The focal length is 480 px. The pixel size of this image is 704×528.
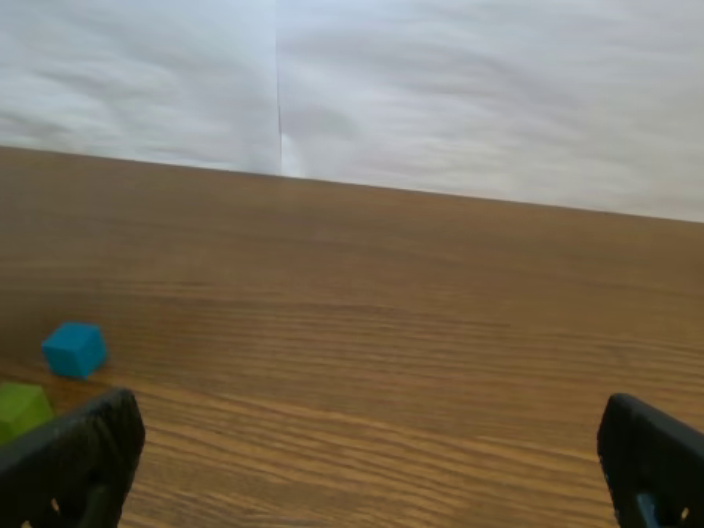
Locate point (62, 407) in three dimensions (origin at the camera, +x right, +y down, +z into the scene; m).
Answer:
(-0.189, 0.093, 0.317)

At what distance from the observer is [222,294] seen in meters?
0.430

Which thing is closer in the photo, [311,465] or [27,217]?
[311,465]

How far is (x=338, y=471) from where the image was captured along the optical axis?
28.1cm

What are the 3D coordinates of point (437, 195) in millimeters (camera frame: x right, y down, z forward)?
(113, -89, 626)

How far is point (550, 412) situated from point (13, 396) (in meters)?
0.337

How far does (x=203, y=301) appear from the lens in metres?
0.419

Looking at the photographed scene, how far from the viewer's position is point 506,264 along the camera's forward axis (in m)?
0.486

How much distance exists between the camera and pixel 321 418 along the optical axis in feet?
1.031

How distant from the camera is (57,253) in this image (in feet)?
1.577

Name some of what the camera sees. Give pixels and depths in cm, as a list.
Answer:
- green cube (9, 411): 27.7 cm
- wooden table (489, 323): 40.4 cm
- blue cube (74, 349): 32.6 cm

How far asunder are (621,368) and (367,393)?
0.198 metres

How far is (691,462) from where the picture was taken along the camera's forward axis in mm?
70

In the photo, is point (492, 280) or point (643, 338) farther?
point (492, 280)

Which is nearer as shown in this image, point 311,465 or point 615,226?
point 311,465

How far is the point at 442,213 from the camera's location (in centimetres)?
58.0

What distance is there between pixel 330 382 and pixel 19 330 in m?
0.250

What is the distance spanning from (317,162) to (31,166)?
39.6cm
